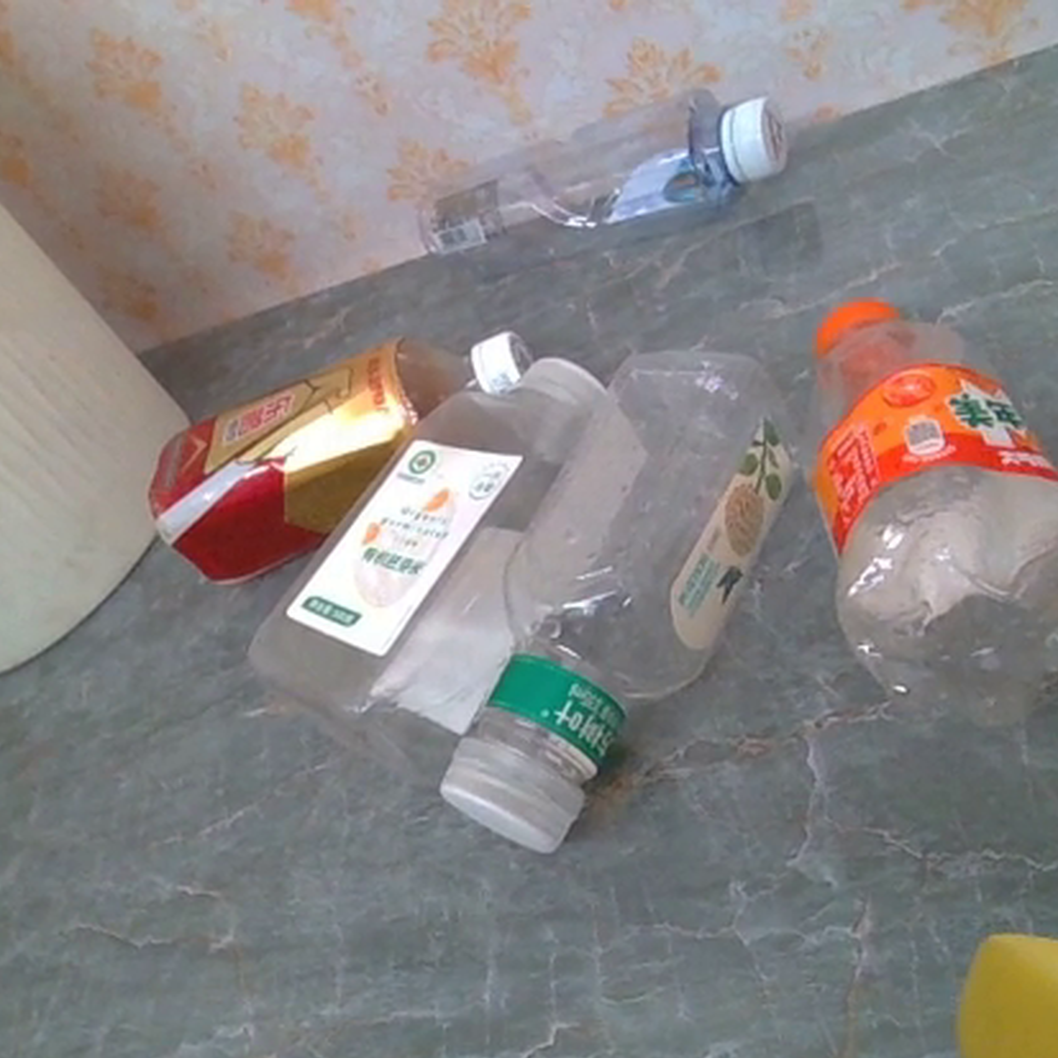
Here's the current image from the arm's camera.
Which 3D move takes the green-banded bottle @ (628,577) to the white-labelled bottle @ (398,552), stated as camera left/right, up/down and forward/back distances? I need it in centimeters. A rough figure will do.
left: 7, up: 1, forward: 7
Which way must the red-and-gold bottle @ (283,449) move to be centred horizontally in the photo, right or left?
right
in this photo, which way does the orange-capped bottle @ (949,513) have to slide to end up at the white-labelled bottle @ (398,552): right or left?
left
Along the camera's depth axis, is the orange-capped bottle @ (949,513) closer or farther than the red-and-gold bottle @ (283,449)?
closer
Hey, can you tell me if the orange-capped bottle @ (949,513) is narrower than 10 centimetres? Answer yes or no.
Yes.
